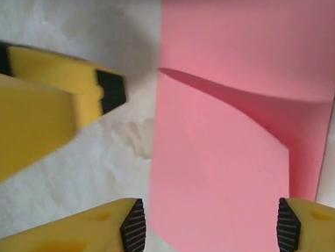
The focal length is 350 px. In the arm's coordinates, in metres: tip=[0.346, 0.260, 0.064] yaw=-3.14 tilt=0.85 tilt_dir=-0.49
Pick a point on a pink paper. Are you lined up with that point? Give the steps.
Pink paper: pixel (262, 2)
Going straight down, the gripper lands at: (308, 169)
Offset right in the image ≈ -0.020 m
Offset up in the image ≈ 0.064 m
Image right, in the arm's axes = (cos(yaw), sin(yaw)) = (cos(-3.14), sin(-3.14)) = (-1.000, -0.002)
Image up, in the arm's axes = (-sin(yaw), cos(yaw)) = (0.002, -1.000)
Move = offset right × image right + offset up × image up = -0.020 × (-1.000, -0.002) + 0.064 × (0.002, -1.000) = (0.020, -0.064) m
New position = tip + move = (0.346, 0.260) + (0.020, -0.064) = (0.366, 0.196) m
Distance to move = √(0.020² + (-0.064)²) = 0.067 m
Lined up (within 0.02 m)? 0.067 ≥ 0.02, so no
